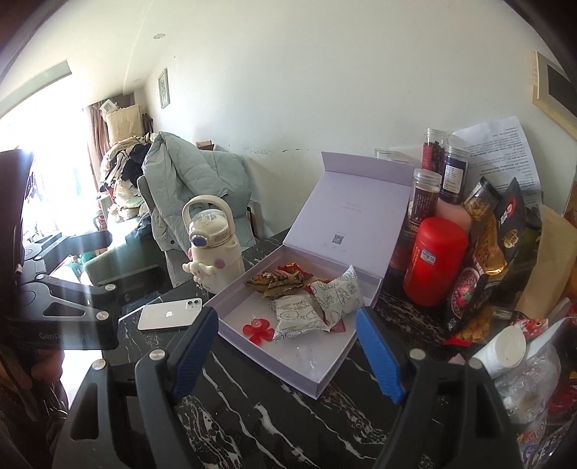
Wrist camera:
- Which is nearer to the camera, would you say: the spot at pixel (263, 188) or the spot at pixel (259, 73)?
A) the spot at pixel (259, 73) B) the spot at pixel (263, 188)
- A) the spot at pixel (259, 73)
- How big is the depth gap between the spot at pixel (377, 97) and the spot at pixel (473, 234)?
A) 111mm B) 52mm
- A) 111mm
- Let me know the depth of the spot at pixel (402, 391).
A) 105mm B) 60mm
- B) 60mm
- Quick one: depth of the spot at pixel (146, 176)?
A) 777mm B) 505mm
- A) 777mm
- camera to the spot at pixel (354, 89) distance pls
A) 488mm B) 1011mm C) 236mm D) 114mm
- A) 488mm
